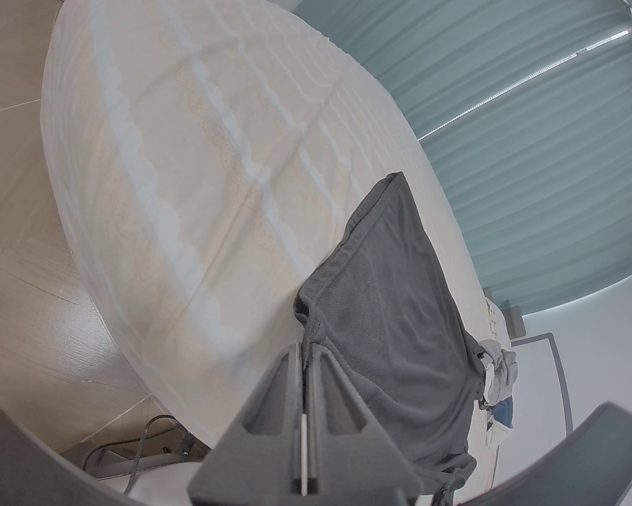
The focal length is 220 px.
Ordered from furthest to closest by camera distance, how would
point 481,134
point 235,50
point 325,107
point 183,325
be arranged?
point 481,134 > point 325,107 > point 235,50 > point 183,325

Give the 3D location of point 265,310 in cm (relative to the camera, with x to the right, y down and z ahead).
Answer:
(-3.1, 3.5, 12.9)

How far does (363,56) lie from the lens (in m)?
1.305

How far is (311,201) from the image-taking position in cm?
19.1

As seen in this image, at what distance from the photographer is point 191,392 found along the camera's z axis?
0.108m

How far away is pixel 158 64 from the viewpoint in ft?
0.343

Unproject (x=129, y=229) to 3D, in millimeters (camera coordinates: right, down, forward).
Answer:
(-99, -11, 93)

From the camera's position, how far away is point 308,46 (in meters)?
0.349

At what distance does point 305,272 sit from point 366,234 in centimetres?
10.1

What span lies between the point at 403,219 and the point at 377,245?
4.50 inches

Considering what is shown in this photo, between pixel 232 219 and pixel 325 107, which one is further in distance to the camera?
pixel 325 107

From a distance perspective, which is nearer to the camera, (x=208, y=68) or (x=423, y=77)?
(x=208, y=68)

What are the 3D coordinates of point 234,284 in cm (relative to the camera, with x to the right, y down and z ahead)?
(-4.6, 1.9, 12.0)

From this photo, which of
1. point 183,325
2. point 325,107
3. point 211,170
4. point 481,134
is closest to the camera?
point 183,325

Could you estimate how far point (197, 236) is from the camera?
0.364 feet

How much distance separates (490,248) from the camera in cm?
146.8

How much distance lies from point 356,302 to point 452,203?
5.569 feet

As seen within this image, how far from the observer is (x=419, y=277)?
31.2 centimetres

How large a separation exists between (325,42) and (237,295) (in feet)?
2.337

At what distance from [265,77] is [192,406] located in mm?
308

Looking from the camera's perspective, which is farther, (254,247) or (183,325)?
(254,247)

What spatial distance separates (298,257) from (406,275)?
18.0 centimetres

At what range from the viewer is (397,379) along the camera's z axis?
20.7cm
